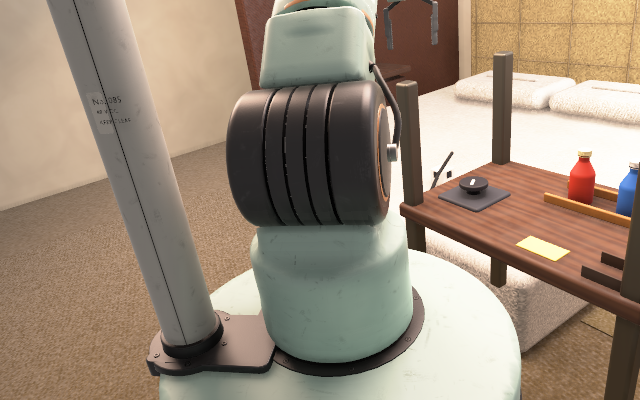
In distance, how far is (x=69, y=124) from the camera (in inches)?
155.80

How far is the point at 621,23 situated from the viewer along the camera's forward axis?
317.1 centimetres

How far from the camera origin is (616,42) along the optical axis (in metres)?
3.242

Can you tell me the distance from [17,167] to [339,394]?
4213mm

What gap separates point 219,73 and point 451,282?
4.327 m

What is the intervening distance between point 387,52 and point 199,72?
169.3 centimetres

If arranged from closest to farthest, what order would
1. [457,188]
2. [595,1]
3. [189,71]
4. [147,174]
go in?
1. [147,174]
2. [457,188]
3. [595,1]
4. [189,71]

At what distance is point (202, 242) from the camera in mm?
2921

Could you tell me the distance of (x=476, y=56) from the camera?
4.212m

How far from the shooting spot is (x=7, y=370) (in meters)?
2.109

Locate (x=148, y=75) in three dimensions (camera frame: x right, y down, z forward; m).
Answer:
(-1.472, -1.069, 4.183)

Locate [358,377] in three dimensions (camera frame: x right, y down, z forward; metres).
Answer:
(0.033, 0.153, 0.421)

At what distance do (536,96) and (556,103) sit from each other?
13.8 centimetres

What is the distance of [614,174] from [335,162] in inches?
90.81

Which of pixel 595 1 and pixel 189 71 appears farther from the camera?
pixel 189 71

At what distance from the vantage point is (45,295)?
2623mm

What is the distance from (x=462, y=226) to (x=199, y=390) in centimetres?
81.0

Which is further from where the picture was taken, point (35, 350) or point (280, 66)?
point (35, 350)

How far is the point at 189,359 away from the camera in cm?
46.0

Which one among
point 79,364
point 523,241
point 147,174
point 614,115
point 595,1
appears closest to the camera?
point 147,174

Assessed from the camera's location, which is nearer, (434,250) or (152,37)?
(434,250)

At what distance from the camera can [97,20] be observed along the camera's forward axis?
341 mm

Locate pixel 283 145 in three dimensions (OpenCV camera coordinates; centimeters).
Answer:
(-2.8, -4.2, 37.5)
